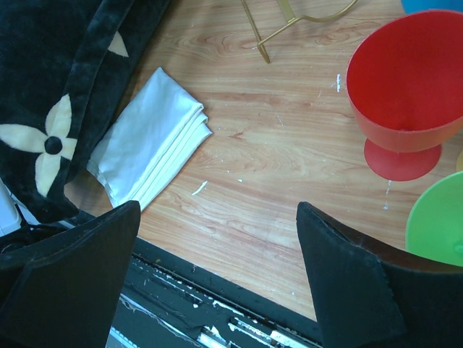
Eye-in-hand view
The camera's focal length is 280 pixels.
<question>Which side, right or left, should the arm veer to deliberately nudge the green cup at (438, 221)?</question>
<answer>Right</answer>
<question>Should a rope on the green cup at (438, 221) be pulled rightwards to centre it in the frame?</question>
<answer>No</answer>
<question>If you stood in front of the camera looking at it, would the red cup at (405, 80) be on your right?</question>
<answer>No</answer>
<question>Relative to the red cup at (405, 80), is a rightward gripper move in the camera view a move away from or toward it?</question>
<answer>Toward</answer>
